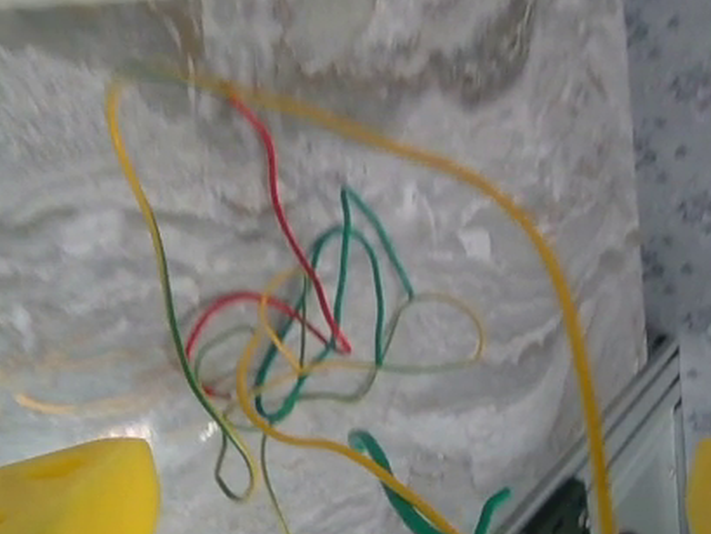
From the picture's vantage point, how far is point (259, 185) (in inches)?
11.87

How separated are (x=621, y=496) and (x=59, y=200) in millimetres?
551

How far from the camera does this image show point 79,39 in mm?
241

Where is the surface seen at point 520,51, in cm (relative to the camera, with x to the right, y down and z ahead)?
(10.6, -13.9, 42.5)

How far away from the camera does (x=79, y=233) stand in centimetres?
25.1

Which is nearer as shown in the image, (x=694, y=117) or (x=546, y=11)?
(x=546, y=11)

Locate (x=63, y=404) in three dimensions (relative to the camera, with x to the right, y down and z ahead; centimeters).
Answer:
(-10.4, 4.9, 25.6)

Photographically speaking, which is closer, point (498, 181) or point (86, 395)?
point (86, 395)

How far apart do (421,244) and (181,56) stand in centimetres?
16.9

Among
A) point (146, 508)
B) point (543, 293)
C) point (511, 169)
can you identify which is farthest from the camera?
point (543, 293)

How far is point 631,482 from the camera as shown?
2.045 ft

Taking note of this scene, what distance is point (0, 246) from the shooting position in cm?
23.4

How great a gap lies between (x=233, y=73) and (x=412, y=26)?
11.6 cm

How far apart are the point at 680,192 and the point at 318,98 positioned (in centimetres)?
43.5

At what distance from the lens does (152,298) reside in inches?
10.81

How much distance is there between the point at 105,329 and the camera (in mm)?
263

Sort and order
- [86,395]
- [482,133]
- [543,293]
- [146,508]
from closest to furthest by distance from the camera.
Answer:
[146,508] < [86,395] < [482,133] < [543,293]

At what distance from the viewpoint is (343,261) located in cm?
34.1

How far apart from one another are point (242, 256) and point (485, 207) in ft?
0.585

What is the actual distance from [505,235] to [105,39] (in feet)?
0.896

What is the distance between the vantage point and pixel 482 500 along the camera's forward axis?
0.454 meters

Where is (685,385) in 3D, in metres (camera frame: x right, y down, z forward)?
(0.341, 0.123, 0.687)

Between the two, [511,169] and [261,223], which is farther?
[511,169]
